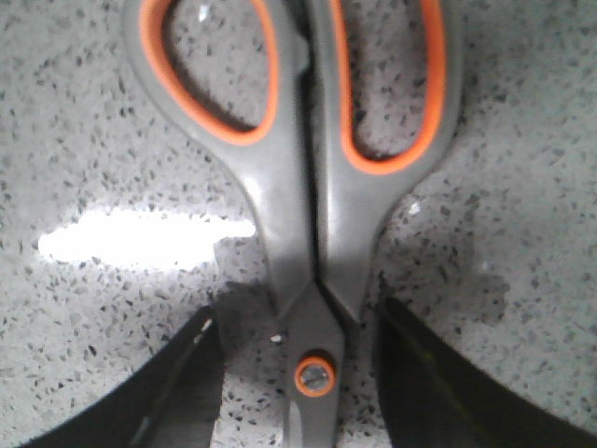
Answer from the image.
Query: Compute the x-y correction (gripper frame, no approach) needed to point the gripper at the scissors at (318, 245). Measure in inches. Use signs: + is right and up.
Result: (0.1, 0.9)
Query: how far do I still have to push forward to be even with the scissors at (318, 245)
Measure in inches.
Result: 0.3
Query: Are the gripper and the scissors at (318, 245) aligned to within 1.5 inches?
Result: yes
